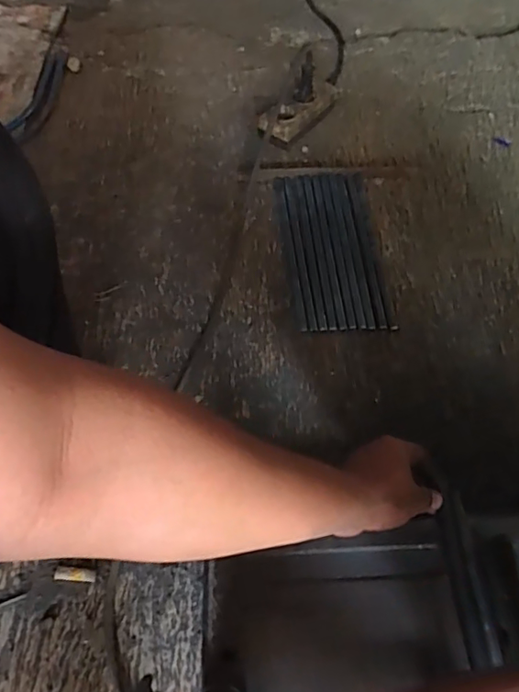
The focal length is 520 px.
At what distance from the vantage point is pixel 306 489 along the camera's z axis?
0.345 metres

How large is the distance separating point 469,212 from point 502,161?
117 mm

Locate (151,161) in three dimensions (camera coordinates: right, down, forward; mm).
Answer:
(-168, -287, 809)

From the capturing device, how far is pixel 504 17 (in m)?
0.993

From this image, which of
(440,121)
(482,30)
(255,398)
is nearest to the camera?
(255,398)

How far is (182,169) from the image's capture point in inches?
31.52

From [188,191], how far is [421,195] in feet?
1.139

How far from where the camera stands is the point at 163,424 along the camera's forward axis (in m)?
0.276

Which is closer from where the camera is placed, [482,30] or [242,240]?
[242,240]

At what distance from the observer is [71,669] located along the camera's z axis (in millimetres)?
484

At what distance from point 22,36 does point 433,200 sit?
81.8cm

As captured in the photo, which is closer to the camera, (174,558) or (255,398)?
(174,558)

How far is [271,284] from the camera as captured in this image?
2.278ft

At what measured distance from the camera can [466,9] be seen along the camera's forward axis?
100.7 cm

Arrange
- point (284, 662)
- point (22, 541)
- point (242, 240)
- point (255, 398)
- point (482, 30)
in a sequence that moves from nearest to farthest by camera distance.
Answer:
1. point (22, 541)
2. point (284, 662)
3. point (255, 398)
4. point (242, 240)
5. point (482, 30)

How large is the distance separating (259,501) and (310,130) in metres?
0.685

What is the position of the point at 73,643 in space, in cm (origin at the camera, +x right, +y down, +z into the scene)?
(-17.6, 28.2, 49.4)

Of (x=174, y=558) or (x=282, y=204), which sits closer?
(x=174, y=558)

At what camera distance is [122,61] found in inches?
36.68

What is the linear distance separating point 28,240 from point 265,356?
418 mm

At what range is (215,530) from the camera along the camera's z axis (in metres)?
0.300

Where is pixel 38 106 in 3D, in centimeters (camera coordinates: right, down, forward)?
(-37.3, -40.2, 87.6)

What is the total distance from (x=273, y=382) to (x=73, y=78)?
67.7 centimetres
